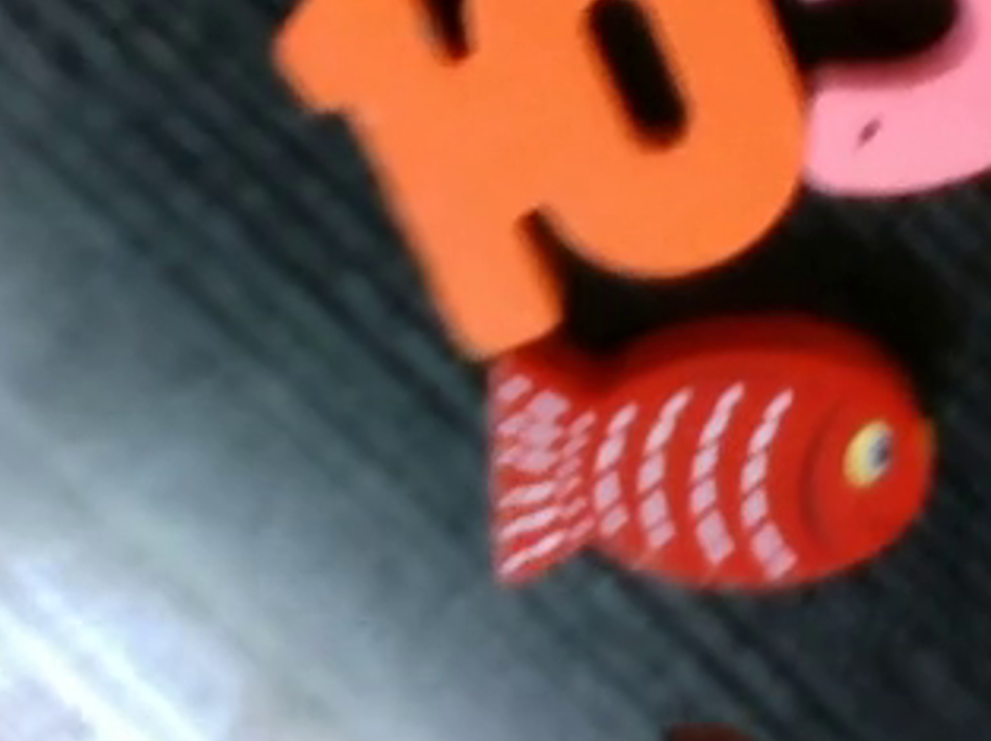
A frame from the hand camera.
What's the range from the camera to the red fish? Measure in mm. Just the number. 171
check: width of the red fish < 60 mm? Yes.
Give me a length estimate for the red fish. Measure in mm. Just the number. 39
